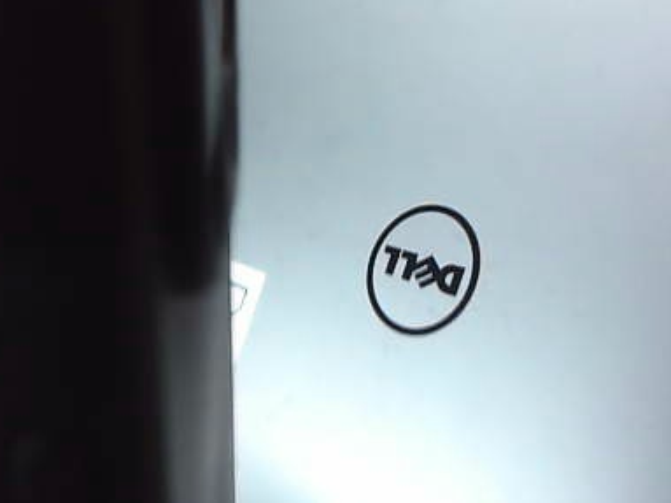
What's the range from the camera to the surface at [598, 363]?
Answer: 7.9 inches.
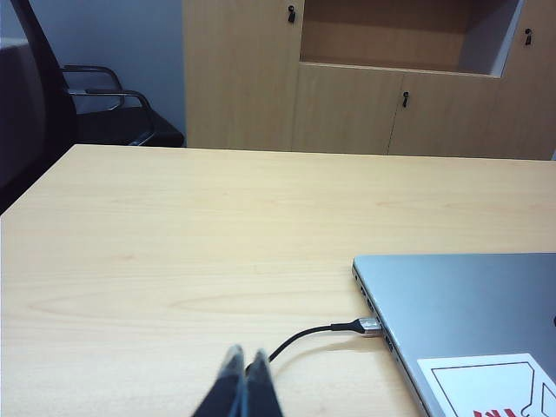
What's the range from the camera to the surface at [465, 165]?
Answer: 29.6 inches.
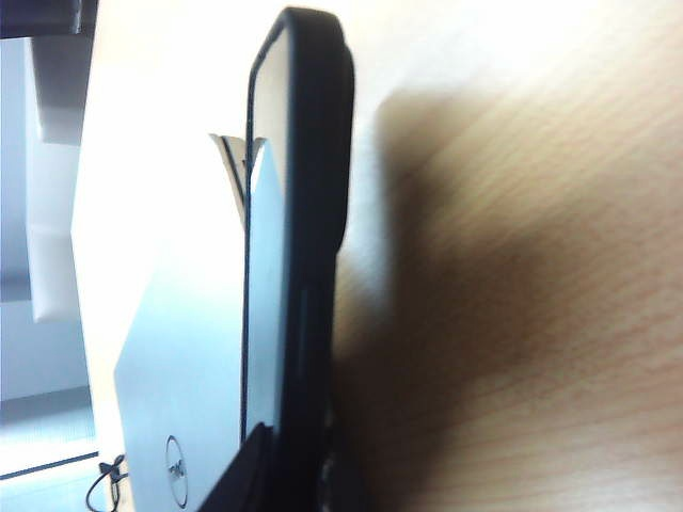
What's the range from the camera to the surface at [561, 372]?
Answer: 3.7 inches.
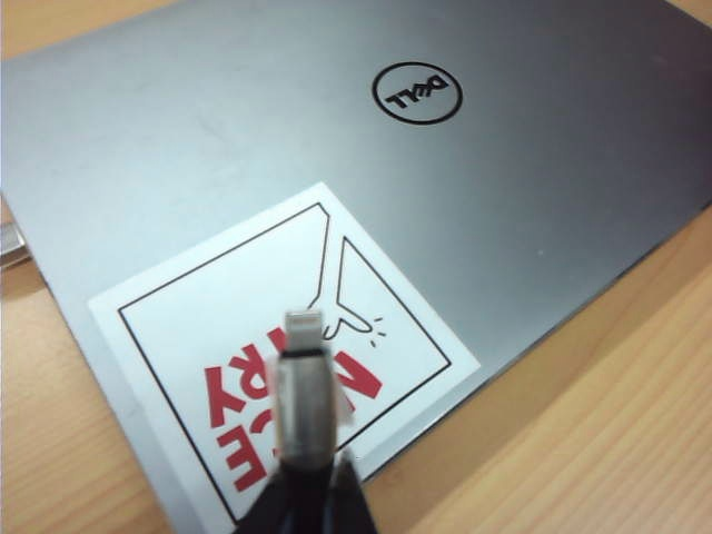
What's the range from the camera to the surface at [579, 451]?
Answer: 6.6 inches.
